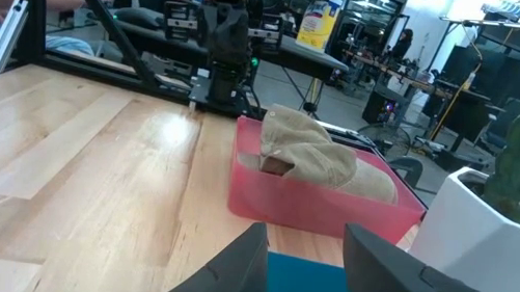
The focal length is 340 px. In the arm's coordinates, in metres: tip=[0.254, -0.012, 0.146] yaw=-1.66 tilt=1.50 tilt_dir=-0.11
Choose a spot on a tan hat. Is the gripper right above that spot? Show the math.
Tan hat: at (316, 152)
Where the gripper would land: below the picture
Gap right in the picture ≈ 0.061 m
Gap up in the picture ≈ 0.300 m
Picture right, in the arm's axes = (cos(yaw), sin(yaw)) = (cos(-1.66), sin(-1.66)) = (-0.089, -0.996)
Picture up, in the arm's axes = (-sin(yaw), cos(yaw)) = (0.996, -0.089)
Move = gap right × picture right + gap up × picture up = 0.061 × (-0.089, -0.996) + 0.300 × (0.996, -0.089) = (0.293, -0.087) m
Goal = tip + move = (0.254, -0.012) + (0.293, -0.087) = (0.547, -0.099) m
Distance to move = √(0.293² + (-0.087)²) = 0.306 m
Lined up (within 0.02 m)? 0.306 ≥ 0.02, so no
